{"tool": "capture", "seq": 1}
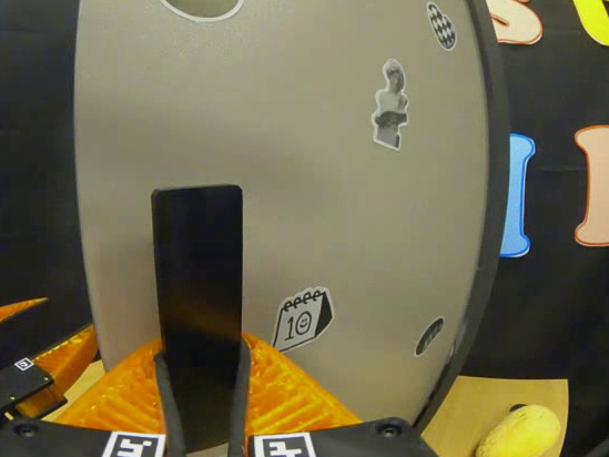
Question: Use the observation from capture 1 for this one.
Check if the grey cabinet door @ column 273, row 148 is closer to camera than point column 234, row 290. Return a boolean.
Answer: false

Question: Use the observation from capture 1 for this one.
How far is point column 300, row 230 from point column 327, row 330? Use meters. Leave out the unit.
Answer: 0.079

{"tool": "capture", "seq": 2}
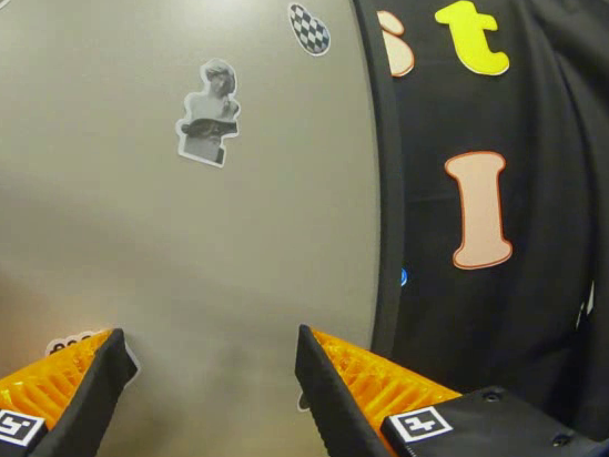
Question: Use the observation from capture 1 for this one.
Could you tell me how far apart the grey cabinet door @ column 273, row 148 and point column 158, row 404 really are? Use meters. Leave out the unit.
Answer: 0.124

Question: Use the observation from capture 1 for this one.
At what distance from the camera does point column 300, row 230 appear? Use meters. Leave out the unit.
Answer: 0.175

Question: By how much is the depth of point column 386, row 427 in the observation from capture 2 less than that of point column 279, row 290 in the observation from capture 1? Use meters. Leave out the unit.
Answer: 0.094

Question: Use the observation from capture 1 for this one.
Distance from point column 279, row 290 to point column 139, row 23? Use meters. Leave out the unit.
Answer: 0.151

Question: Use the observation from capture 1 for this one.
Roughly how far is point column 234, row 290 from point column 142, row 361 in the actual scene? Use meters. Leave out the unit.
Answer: 0.046

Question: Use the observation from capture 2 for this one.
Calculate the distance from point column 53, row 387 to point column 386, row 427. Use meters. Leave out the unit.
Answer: 0.100

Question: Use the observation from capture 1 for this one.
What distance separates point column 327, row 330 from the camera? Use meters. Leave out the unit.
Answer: 0.209

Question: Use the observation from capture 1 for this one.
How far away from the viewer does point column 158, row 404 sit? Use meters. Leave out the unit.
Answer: 0.085

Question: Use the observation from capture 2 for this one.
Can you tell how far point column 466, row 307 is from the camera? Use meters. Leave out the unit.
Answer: 0.781

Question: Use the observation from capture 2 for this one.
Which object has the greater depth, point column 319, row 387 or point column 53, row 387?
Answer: point column 319, row 387

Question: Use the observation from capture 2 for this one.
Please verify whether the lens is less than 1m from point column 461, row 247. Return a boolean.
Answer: true

